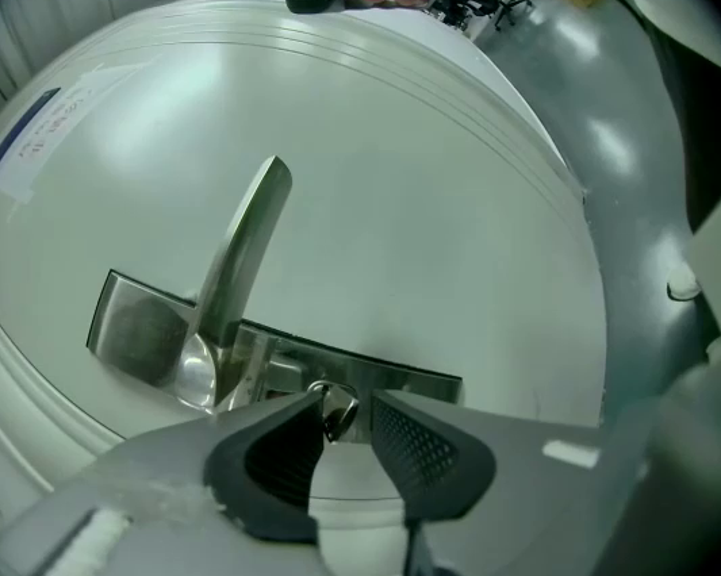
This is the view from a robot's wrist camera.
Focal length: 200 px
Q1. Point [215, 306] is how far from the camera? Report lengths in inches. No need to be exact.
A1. approx. 3 in

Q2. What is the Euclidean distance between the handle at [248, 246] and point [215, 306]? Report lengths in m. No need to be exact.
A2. approx. 0.03 m

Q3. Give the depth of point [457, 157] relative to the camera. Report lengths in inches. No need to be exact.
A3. approx. 10 in

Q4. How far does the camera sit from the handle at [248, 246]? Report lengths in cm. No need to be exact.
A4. approx. 8 cm

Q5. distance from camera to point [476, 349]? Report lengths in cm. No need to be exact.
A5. approx. 20 cm

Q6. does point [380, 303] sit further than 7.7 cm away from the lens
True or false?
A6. true

